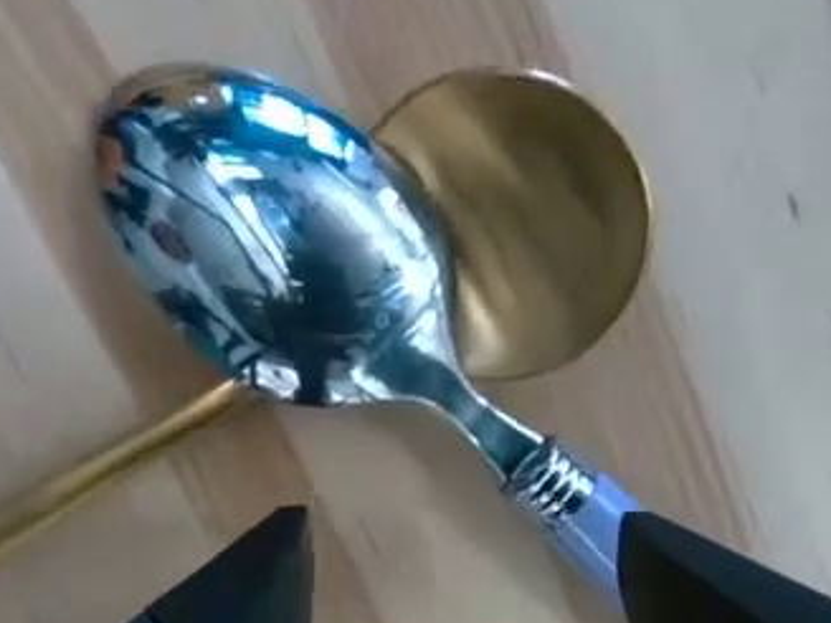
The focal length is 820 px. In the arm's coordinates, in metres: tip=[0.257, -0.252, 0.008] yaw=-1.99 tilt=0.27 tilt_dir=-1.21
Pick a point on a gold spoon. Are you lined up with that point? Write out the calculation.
Gold spoon: pixel (523, 160)
Going straight down, the gripper lands at: (454, 499)
Error right in the image ≈ 0.004 m
Error up in the image ≈ 0.049 m
Image right, in the arm's axes = (cos(yaw), sin(yaw)) = (cos(-1.99), sin(-1.99)) = (-0.407, -0.913)
Image up, in the arm's axes = (-sin(yaw), cos(yaw)) = (0.913, -0.407)
Move = error right × image right + error up × image up = 0.004 × (-0.407, -0.913) + 0.049 × (0.913, -0.407) = (0.043, -0.024) m
New position = tip + move = (0.257, -0.252) + (0.043, -0.024) = (0.300, -0.276) m
Distance to move = √(0.043² + (-0.024)²) = 0.049 m
Lined up (within 0.02 m)? 0.049 ≥ 0.02, so no
